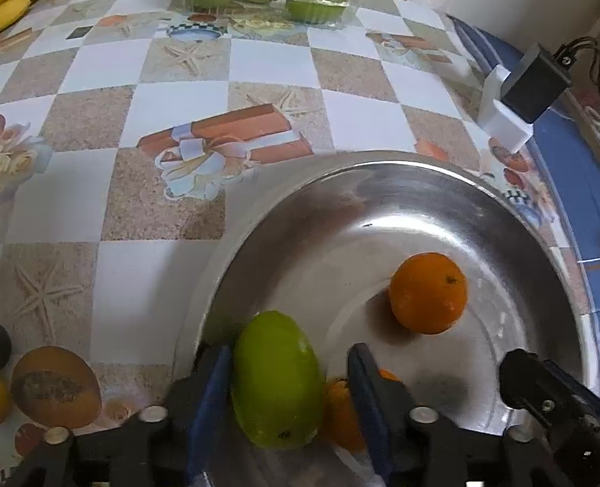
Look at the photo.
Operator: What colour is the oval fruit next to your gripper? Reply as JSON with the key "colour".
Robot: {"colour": "green"}
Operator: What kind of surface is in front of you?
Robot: It is a table covered with a checked tablecloth that has starfish and ribbon patterns.
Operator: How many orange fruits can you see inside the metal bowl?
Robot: There are two orange fruits inside the metal bowl.
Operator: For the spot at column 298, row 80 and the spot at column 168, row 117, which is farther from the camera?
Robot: the spot at column 298, row 80
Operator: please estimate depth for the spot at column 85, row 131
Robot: 177 mm
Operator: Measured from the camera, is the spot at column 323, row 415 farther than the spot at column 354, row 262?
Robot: no
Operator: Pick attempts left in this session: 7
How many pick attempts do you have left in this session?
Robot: I have 7 pick attempts left in this session.
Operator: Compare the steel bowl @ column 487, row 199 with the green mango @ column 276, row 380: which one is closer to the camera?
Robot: the green mango
